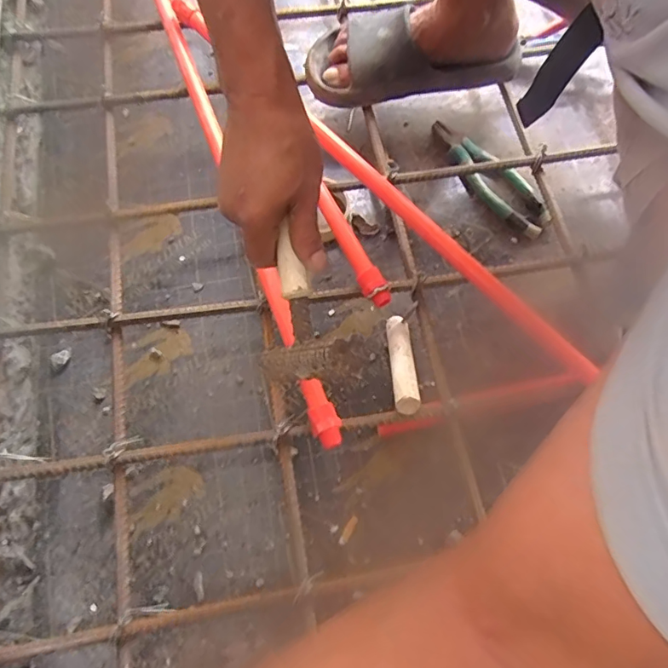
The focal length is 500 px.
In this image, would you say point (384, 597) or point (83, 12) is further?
point (83, 12)

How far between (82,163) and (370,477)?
599mm

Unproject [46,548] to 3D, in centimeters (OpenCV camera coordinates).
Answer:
(-30.4, 22.7, 53.2)

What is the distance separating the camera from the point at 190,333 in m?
0.614

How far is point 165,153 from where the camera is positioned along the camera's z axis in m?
0.714

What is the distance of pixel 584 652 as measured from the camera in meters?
0.157

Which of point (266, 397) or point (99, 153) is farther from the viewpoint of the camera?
point (99, 153)

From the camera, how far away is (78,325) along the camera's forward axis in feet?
1.775

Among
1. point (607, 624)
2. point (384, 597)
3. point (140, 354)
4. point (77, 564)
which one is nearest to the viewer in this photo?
point (607, 624)

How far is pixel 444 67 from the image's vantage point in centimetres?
64.1

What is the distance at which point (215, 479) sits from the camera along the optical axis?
1.836ft

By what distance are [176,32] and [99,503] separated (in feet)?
1.955

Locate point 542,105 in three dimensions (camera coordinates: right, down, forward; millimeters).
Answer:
(198, -217, 477)

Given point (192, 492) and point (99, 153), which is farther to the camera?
point (99, 153)

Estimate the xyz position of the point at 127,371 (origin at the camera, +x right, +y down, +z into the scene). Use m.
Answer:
(-0.248, 0.046, 0.604)

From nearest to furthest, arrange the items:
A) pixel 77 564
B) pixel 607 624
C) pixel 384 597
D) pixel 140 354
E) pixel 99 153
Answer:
1. pixel 607 624
2. pixel 384 597
3. pixel 77 564
4. pixel 140 354
5. pixel 99 153

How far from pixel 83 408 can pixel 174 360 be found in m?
0.116

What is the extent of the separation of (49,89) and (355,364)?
730 millimetres

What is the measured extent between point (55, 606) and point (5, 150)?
546 millimetres

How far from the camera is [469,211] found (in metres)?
0.677

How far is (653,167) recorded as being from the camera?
300 mm

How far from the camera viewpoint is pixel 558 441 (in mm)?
179

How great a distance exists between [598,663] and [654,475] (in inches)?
2.53
